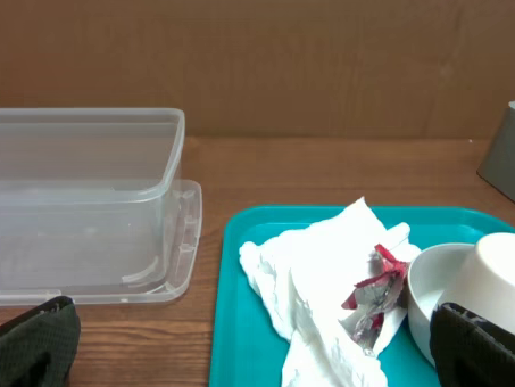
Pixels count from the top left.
Tell me how to nudge the arm so it's aiming right at the teal tray at (249,348). Roughly is fine.
Left 1 cm; down 15 cm.
How far in front of the end effector tip, along its axis, is the cup at (514,283)? Roughly is fine.
10 cm.
Is the cup at (514,283) on the left or right of the gripper as seen in the photo?
Right.
